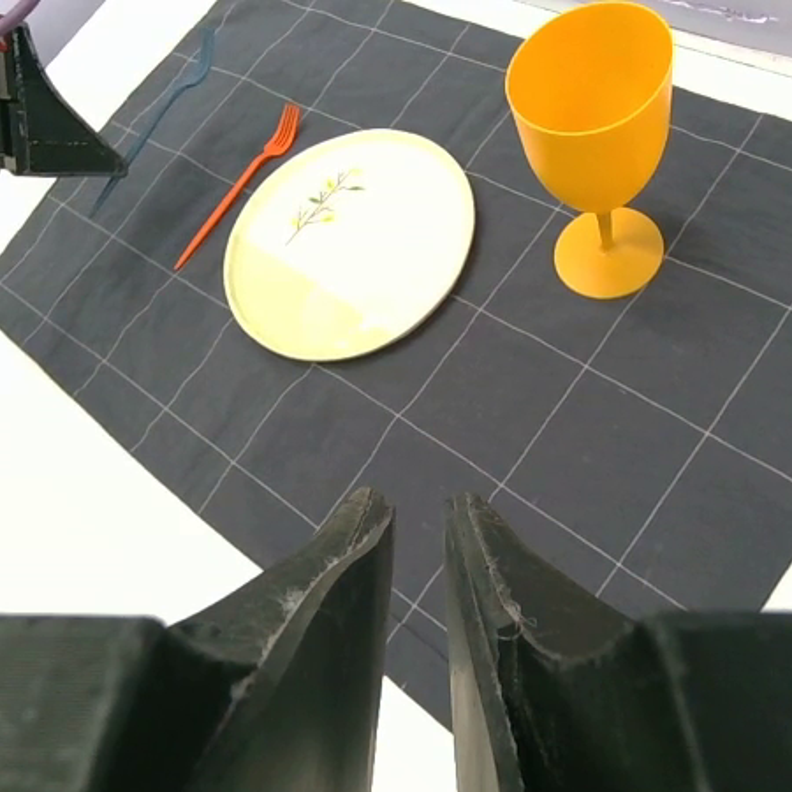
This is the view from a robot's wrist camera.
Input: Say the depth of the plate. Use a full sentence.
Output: Looking through the camera, the plate is about 54.6 centimeters away.
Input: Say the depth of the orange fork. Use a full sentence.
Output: Looking through the camera, the orange fork is about 61.2 centimeters away.
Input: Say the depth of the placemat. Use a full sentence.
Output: Looking through the camera, the placemat is about 42.7 centimeters away.
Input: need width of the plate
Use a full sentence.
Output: The physical width of the plate comes out to 21.1 centimeters.
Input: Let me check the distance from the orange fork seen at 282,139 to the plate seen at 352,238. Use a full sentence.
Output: The distance of the orange fork seen at 282,139 from the plate seen at 352,238 is about 14.3 centimeters.
